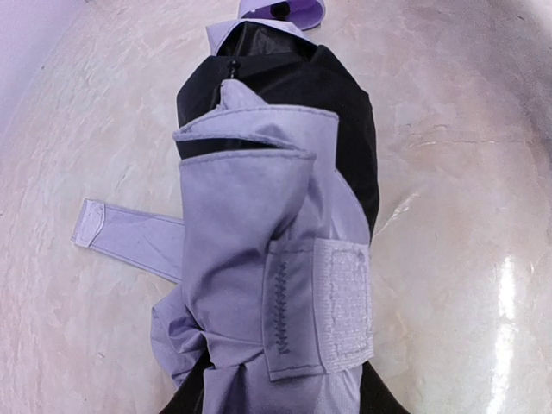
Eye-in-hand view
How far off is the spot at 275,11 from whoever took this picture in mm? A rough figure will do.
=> ~149 millimeters
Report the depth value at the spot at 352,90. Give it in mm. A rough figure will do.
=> ~87 millimeters
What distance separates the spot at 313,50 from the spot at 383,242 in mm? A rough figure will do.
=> ~73 millimeters
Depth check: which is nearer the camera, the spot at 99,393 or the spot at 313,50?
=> the spot at 313,50
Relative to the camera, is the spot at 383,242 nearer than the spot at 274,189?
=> no
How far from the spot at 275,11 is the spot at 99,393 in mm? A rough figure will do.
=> ~239 millimeters
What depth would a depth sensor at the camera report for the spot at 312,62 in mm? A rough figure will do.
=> ~85 millimeters
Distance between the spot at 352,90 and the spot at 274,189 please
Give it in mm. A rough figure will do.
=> ~49 millimeters
